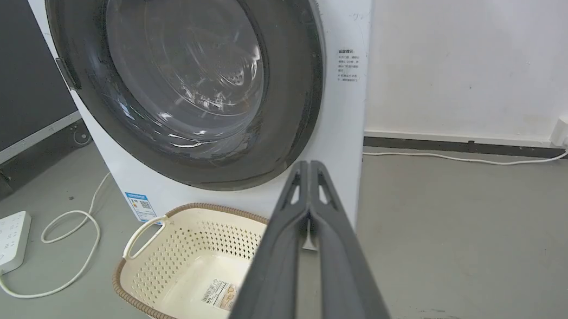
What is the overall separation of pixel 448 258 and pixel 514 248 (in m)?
0.173

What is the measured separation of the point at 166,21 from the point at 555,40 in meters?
1.026

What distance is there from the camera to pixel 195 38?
0.467 m

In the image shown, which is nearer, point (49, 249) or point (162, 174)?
point (162, 174)

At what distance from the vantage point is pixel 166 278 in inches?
24.73

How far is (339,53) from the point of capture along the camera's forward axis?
372 mm

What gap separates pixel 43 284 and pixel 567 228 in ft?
4.512

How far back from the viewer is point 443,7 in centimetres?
72.0

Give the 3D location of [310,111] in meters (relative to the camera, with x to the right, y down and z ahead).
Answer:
(0.039, -0.071, 0.386)

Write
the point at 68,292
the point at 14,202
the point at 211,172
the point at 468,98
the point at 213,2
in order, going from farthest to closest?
the point at 14,202, the point at 468,98, the point at 68,292, the point at 211,172, the point at 213,2

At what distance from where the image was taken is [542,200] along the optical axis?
2.354ft

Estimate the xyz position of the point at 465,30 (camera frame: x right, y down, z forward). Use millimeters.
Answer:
(543, -386, 734)

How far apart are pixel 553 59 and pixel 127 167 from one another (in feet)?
4.046

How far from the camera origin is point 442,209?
2.431 feet

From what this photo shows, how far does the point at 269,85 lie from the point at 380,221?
20.82 inches

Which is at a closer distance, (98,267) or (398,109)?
(98,267)

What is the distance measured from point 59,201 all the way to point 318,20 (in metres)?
1.106

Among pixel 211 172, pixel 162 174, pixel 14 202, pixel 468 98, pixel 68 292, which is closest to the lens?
pixel 211 172

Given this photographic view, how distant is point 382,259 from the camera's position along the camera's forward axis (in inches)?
25.21

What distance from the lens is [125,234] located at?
31.61 inches

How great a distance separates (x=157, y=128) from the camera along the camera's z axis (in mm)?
548

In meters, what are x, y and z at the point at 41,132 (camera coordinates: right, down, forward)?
(-0.959, -0.107, 1.079)

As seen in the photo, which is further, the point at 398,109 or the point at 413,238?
the point at 398,109
